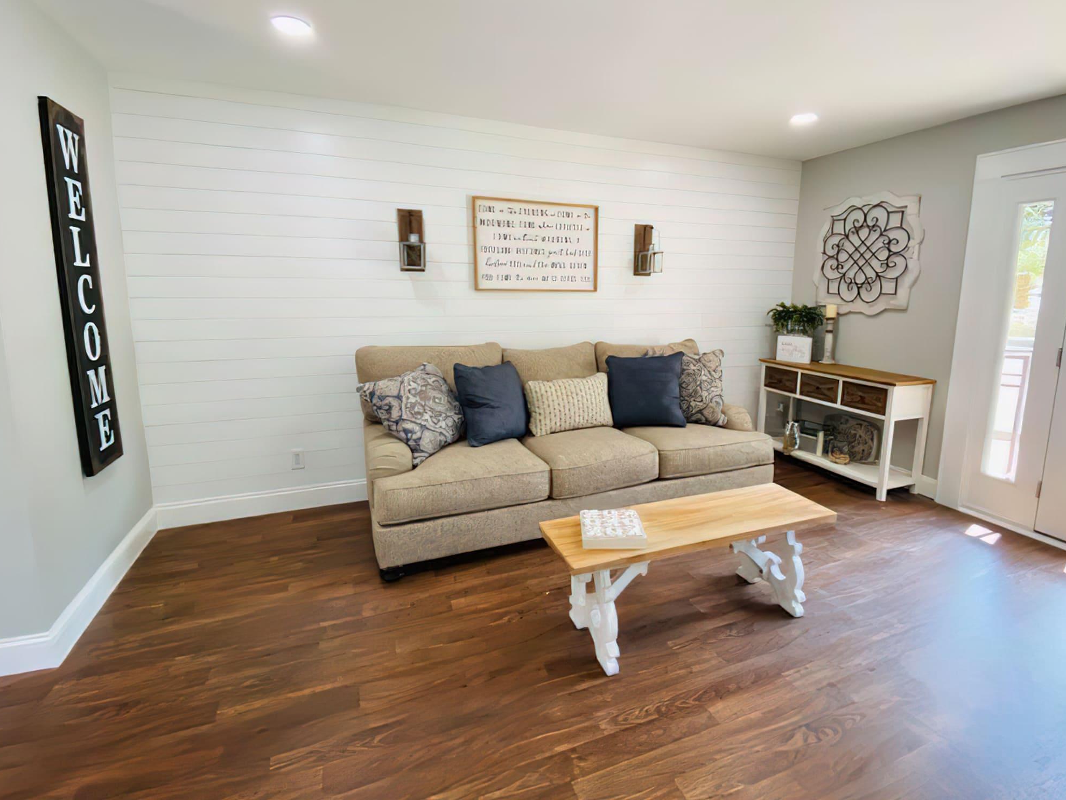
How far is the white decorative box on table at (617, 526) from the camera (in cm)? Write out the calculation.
Edges: (581, 529), (644, 529)
Actual size ≈ 24.3 cm
Apparent size = 644 - 581 = 63 px
Focal length ≈ 500 px
Depth = focal length * actual size / apparent size = 500 * 24.3 / 63 = 192.9 cm
